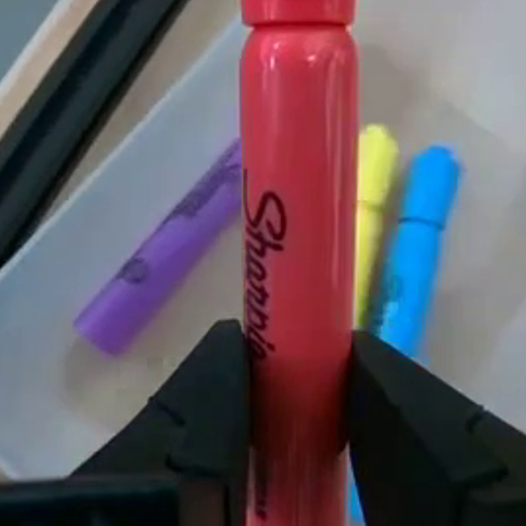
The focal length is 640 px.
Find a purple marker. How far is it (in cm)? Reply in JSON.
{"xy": [120, 309], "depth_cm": 19.1}
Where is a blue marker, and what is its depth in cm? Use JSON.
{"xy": [409, 275], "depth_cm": 19.0}
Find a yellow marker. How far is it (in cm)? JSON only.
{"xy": [379, 148], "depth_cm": 21.3}
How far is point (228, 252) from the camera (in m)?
0.21
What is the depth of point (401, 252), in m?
0.19
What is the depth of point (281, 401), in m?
0.08
